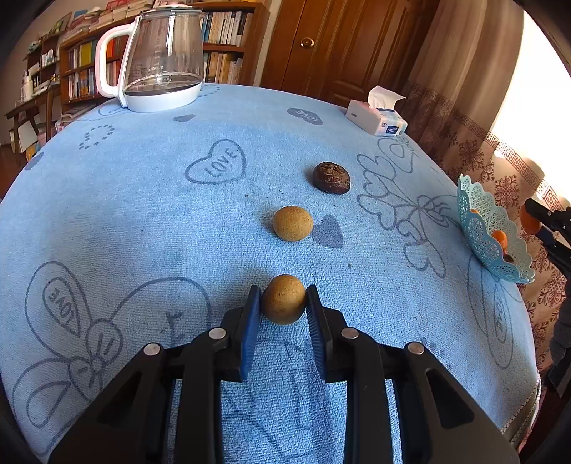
(1) Depth of the point at <386, 136> from the viewer in millimetres? Just the number.
Solution: 416
(2) In this picture, how far from the camera is the point at <336, 343> in millimetres? Just the number.
Solution: 75
(3) How far off is the point at <376, 180> from whoever took this picture in millimetres? Just the number.
Solution: 263
(4) What's the range from the camera to the point at <466, 281> in millimetres? Just the number.
Solution: 186
(5) How far off is the point at <166, 170> from whoever took this picture in millimetres? Just the number.
Solution: 182
(6) Of the two, the point at <134, 271> and the point at <113, 351>, which is closest to the camera?
Solution: point at <113, 351>
(7) So how far is the point at <134, 271> from the point at <376, 180> in millimetres? Just the number.
Solution: 279
